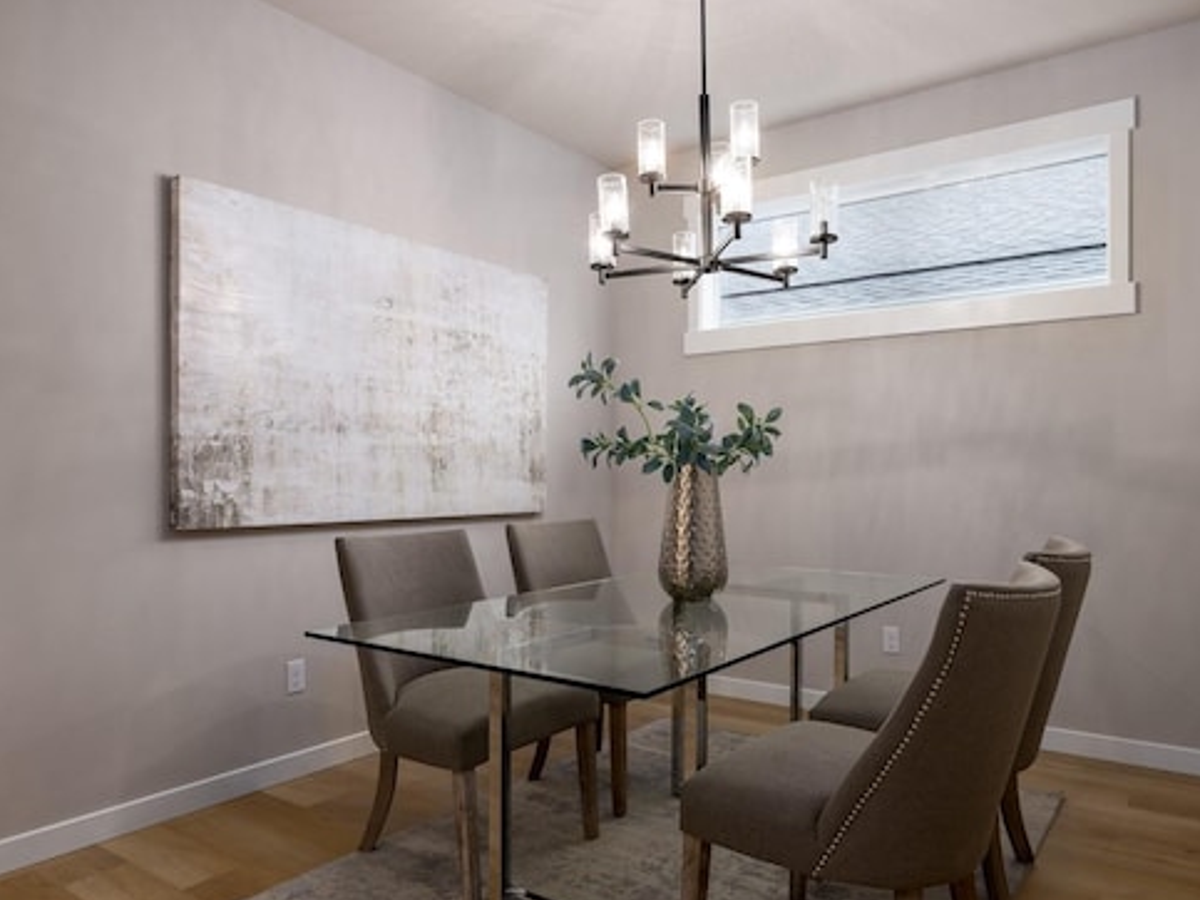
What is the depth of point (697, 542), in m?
2.414
